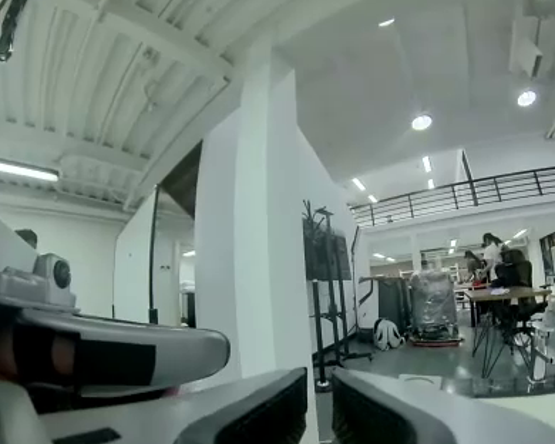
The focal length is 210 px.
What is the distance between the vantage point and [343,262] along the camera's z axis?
2.38 m

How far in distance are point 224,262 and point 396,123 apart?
5.65 meters

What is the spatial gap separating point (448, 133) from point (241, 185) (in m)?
6.39

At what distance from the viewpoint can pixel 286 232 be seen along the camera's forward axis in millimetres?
895

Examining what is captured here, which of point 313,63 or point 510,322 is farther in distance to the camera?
point 313,63

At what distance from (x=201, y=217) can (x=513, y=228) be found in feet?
22.12

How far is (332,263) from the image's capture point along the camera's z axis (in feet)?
7.17

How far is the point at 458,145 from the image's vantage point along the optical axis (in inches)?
187.62

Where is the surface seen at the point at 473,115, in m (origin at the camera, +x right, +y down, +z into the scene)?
(4.692, -2.969, 3.947)

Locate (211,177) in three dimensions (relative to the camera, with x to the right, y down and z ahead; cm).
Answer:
(-51.2, -35.1, 169.3)

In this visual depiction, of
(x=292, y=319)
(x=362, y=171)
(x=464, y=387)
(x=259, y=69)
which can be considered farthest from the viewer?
(x=362, y=171)

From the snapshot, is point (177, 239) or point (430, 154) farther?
point (430, 154)

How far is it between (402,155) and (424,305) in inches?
203.34

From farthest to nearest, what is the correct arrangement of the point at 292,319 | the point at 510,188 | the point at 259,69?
the point at 510,188, the point at 259,69, the point at 292,319

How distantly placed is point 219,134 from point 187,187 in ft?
4.06

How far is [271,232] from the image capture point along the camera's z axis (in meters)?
0.83

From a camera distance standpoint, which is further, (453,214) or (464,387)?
(453,214)

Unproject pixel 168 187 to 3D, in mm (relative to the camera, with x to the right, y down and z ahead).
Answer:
(-1438, -486, 2821)

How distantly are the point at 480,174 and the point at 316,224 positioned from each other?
5.57 meters

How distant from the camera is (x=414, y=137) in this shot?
5.17 m

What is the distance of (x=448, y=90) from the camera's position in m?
3.72

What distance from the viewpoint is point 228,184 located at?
152.6 cm

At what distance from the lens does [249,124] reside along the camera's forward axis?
105.0 cm
